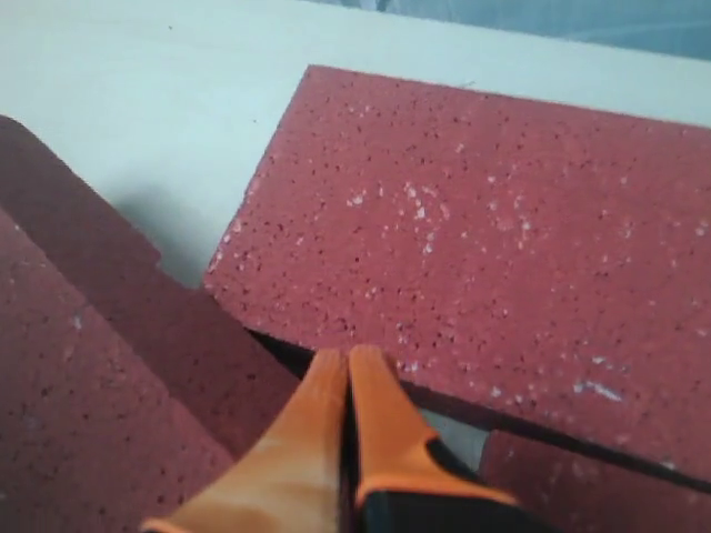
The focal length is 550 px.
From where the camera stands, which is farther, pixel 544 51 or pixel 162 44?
pixel 162 44

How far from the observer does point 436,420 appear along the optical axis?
20.6 centimetres

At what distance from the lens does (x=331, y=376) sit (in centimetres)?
9.9

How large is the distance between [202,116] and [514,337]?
207 millimetres

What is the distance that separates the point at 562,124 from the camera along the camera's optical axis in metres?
0.199

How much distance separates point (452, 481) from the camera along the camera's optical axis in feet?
0.229

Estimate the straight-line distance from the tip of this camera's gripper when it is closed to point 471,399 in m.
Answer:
0.057

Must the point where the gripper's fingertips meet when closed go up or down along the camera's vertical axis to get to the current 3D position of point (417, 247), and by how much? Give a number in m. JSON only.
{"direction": "up", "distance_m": 0.030}

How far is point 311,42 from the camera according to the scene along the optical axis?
11.95 inches

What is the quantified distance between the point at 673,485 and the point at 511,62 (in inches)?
7.91

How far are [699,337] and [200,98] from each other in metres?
0.256

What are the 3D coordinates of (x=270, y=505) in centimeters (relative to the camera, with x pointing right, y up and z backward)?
(-0.9, -3.0, -6.3)

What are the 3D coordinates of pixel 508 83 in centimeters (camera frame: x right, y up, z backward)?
(7.5, 7.7, -26.8)

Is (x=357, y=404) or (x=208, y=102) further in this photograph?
(x=208, y=102)

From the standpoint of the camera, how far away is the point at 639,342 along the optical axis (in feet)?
0.532

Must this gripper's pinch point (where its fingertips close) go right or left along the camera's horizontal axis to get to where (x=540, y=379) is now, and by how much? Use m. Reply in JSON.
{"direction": "right", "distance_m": 0.056}

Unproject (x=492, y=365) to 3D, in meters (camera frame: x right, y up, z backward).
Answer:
(0.042, -0.037, -0.166)

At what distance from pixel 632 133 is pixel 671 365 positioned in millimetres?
83

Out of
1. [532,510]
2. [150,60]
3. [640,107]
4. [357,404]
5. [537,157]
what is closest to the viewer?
[357,404]

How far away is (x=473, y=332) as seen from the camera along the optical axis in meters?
0.172

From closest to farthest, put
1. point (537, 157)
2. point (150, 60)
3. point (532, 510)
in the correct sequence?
point (532, 510) → point (537, 157) → point (150, 60)

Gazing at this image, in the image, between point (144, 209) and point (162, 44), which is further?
point (162, 44)

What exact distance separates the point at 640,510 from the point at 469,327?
6.4 centimetres

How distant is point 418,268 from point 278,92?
0.153m

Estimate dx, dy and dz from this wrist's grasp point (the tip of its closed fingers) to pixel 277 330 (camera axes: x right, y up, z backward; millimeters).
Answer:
(-25, 3, -60)

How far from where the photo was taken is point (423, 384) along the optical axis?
0.548ft

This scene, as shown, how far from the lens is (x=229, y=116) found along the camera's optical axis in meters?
0.292
